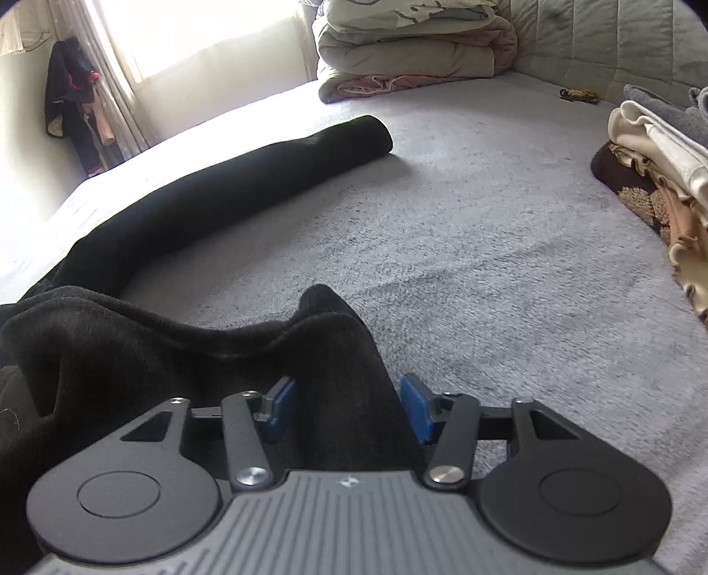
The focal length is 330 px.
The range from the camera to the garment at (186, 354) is 16.4 cm.
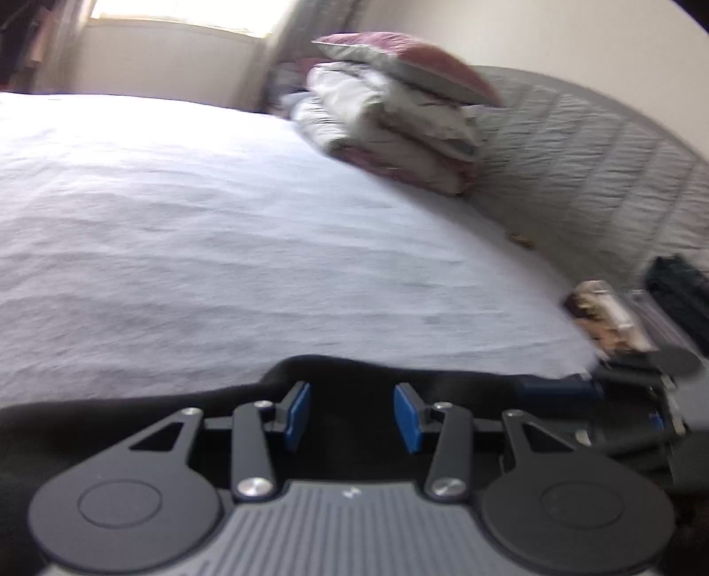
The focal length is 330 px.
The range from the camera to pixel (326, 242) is 36.6 cm.
